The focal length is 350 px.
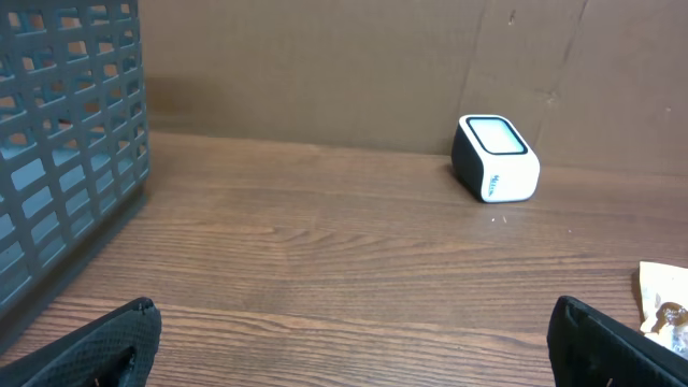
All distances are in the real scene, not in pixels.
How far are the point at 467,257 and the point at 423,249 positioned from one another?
4.9 centimetres

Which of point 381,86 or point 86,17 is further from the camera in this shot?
point 381,86

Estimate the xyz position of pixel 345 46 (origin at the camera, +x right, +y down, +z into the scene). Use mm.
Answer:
(0, -236, 554)

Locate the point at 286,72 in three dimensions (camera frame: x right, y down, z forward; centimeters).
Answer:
(-9.9, -20.5, 58.1)

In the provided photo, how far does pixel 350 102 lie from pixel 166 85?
0.326m

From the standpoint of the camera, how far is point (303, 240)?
0.392m

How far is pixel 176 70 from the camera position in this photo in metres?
0.594

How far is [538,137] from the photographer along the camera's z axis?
1.974 ft

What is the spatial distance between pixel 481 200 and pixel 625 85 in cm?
31.3

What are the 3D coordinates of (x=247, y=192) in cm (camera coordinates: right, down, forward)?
(-13.2, -0.3, 47.0)

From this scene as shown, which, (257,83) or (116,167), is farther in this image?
(257,83)

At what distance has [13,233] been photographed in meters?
0.235

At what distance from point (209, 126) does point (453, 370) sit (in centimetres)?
56.3

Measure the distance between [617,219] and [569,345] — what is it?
1.680 feet

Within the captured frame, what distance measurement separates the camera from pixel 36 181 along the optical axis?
0.809 ft

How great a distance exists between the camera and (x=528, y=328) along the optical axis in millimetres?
309

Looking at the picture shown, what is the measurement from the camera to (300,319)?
0.981 feet

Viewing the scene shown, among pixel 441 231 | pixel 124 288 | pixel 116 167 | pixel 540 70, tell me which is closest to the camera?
pixel 124 288

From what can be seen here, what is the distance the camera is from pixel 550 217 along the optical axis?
47.3 cm

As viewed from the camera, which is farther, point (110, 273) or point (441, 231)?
point (441, 231)

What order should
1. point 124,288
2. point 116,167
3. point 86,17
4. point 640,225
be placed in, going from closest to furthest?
point 86,17 < point 124,288 < point 116,167 < point 640,225

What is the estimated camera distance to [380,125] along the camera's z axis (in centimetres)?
61.3

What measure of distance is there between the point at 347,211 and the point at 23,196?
31.1cm
